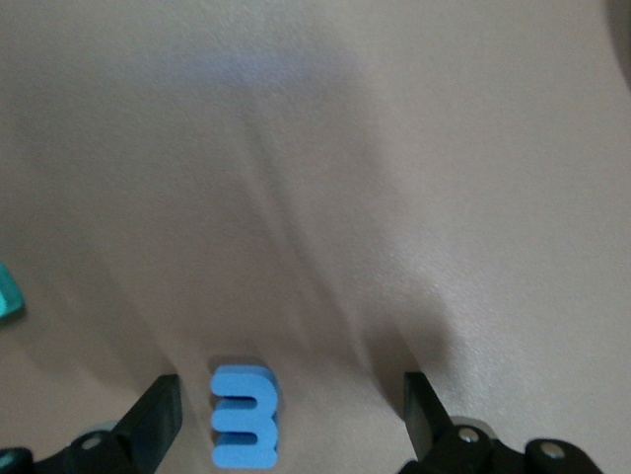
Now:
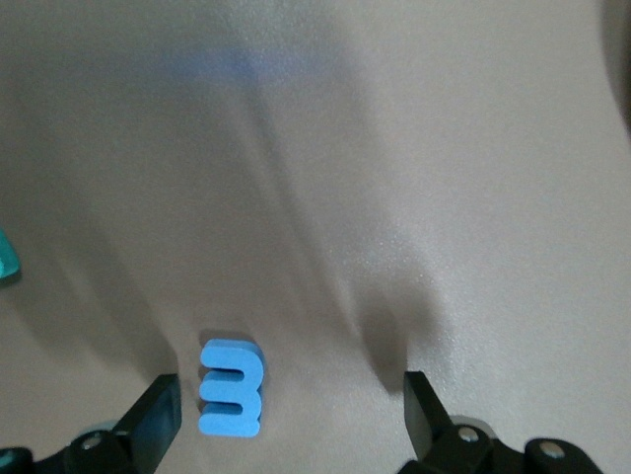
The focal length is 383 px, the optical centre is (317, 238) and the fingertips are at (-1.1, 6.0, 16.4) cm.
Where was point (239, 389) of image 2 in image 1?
[252, 417]
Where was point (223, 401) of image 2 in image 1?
[236, 431]
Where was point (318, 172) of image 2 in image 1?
[321, 184]
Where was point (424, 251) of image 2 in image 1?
[438, 259]
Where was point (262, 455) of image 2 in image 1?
out of view
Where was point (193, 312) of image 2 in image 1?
[201, 338]
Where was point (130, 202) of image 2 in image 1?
[131, 229]
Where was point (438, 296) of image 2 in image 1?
[456, 306]
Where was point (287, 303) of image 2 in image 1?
[297, 324]
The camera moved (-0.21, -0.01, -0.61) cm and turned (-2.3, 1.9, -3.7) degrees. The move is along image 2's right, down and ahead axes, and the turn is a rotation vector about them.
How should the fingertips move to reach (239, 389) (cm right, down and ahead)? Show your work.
Same point in image 1: (252, 417)
Lens distortion: small, but the shift is too small to rely on once the turn is undone
Estimated depth ≈ 14.6 cm
Right of the camera = (x − centre x) × depth ÷ focal length = (239 − 317) × 14.6 ÷ 383 = -3.0 cm
Down from the camera = (y − centre y) × depth ÷ focal length = (389 − 238) × 14.6 ÷ 383 = 5.8 cm
Offset = (right, down, depth) − fingertips = (-3.0, 5.8, 14.6) − (-1.1, 6.0, 16.4) = (-1.9, -0.2, -1.8) cm
Between the fingers? yes
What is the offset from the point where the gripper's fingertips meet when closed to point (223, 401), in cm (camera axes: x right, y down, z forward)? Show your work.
Same point in image 1: (236, 431)
Lens distortion: small
Corrected for the turn = (236, 431) rotated by (2.3, -1.9, 3.7) degrees = (213, 408)
Disparity in x = 213 − 223 = -10 px
Pixels from centre = 213 − 317 = -104 px
Depth = (focal length × move right − pixels from centre × move ahead) ÷ disparity = (383 × (-0.21) − (-104) × (-0.61)) ÷ (-10) = (-80.43 − 63.44) ÷ (-10) = -143.87 ÷ (-10) = 14.4 cm
Right of the camera = (x − centre x) × depth ÷ focal length = (223 − 317) × 14.4 ÷ 383 = -3.5 cm
Down from the camera = (y − centre y) × depth ÷ focal length = (401 − 238) × 14.4 ÷ 383 = 6.1 cm
Offset = (right, down, depth) − fingertips = (-3.5, 6.1, 14.4) − (-1.1, 6.0, 16.4) = (-2.4, 0.1, -2.0) cm
Between the fingers? maybe
